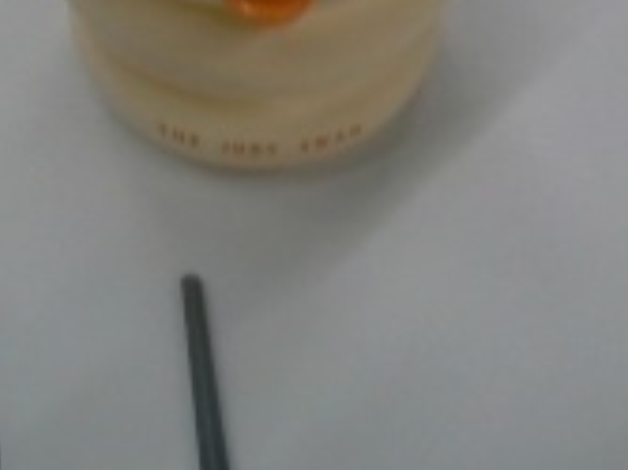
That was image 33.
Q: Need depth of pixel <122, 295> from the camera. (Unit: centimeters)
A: The camera is separated from pixel <122, 295> by 21.3 cm.
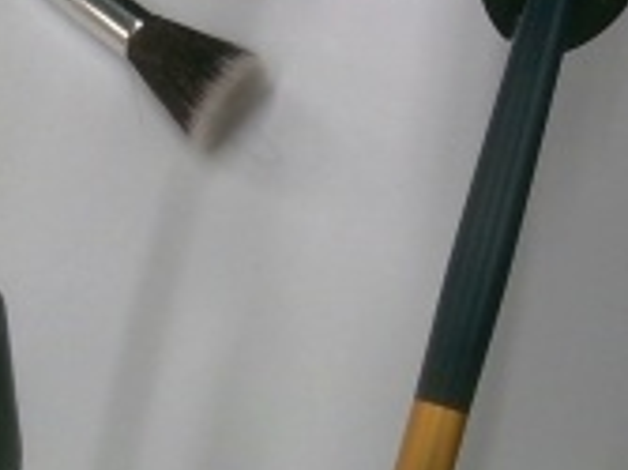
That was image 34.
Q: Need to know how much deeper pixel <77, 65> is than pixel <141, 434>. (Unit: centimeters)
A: Compared with pixel <141, 434>, pixel <77, 65> is farther from the lens by 2.9 cm.
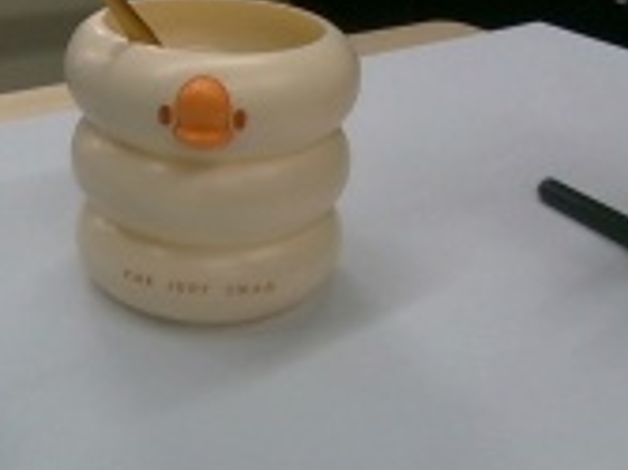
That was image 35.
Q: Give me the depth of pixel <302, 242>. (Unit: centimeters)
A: Pixel <302, 242> lies at roughly 29.4 cm from the camera.
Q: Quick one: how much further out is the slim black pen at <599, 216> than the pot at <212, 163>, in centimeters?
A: Subtracting the depth of the pot at <212, 163> from that of the slim black pen at <599, 216> gives 11.8 cm.
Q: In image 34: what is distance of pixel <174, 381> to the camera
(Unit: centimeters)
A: In camera coordinates, pixel <174, 381> has a depth of 18.5 cm.
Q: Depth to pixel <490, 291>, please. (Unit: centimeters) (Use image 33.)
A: From where the picture was taken, pixel <490, 291> is about 22.0 cm away.
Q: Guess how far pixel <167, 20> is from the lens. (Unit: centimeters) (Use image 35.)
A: The image puts pixel <167, 20> at a depth of 31.6 cm.
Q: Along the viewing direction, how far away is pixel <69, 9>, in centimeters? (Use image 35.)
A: From where the picture was taken, pixel <69, 9> is about 158.3 cm away.
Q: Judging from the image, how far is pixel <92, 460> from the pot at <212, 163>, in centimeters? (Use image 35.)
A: Measured point to point, pixel <92, 460> and the pot at <212, 163> are 9.9 cm apart.
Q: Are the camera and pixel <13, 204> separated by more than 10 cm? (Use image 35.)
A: yep
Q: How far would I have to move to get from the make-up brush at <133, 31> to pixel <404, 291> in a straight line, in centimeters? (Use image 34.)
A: The Euclidean distance from the make-up brush at <133, 31> to pixel <404, 291> measures 9.2 cm.
